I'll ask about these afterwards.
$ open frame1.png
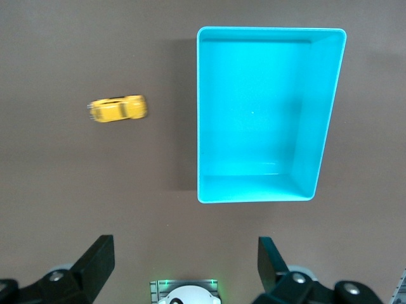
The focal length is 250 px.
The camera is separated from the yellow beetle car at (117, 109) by 484 millimetres.
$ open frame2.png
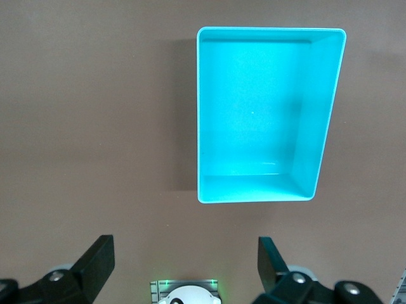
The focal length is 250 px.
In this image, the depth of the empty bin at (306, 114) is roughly 517 millimetres.
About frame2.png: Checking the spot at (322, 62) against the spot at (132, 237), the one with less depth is the spot at (322, 62).
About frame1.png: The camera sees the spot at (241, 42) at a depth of 479 millimetres.
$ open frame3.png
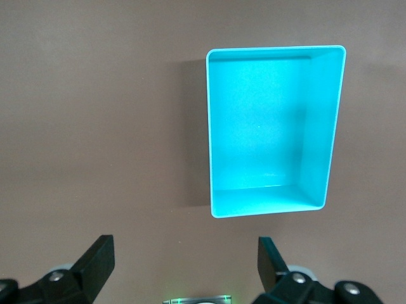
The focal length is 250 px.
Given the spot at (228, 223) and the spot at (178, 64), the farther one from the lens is the spot at (228, 223).
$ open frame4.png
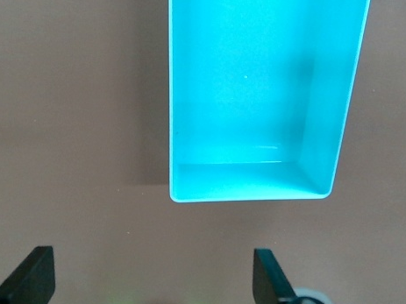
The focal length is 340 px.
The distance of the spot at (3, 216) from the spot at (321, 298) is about 662 millimetres.
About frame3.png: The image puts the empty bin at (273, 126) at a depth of 556 millimetres.
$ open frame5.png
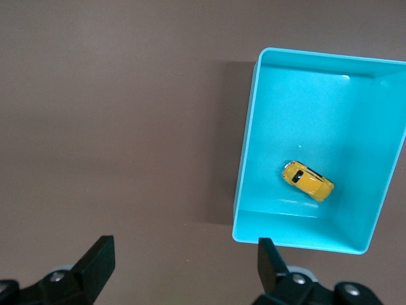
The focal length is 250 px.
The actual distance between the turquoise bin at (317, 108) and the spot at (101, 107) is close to 420 millimetres.
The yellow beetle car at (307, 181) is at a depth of 471 millimetres.
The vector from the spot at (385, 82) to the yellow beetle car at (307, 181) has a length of 214 millimetres.
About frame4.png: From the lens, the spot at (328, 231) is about 683 millimetres away.
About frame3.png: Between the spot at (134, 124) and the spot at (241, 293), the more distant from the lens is the spot at (241, 293).
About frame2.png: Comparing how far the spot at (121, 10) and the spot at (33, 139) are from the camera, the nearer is the spot at (121, 10).
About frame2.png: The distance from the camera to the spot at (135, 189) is 587 millimetres.
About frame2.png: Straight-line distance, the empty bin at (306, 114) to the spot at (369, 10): 225 millimetres.
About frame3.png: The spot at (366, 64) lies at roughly 528 millimetres from the camera.
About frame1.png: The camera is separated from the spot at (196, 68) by 495 millimetres.
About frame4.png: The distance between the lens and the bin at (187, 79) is 526 millimetres.
